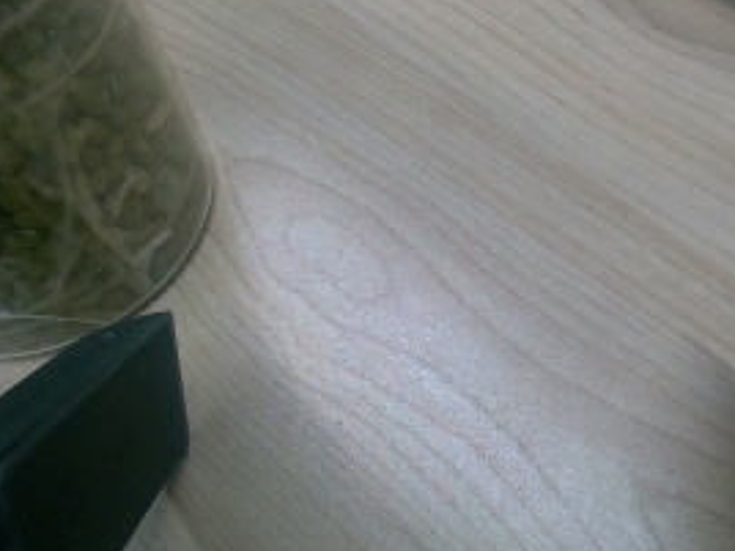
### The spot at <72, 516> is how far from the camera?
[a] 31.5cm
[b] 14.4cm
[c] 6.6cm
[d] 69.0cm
c

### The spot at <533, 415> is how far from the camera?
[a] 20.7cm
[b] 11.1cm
b

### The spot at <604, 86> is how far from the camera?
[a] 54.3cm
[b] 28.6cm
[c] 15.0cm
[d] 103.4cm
c

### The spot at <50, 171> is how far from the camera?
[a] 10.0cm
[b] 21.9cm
a

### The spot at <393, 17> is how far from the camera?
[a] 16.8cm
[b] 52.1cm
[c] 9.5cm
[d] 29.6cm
a

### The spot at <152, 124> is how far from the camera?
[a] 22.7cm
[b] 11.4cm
b

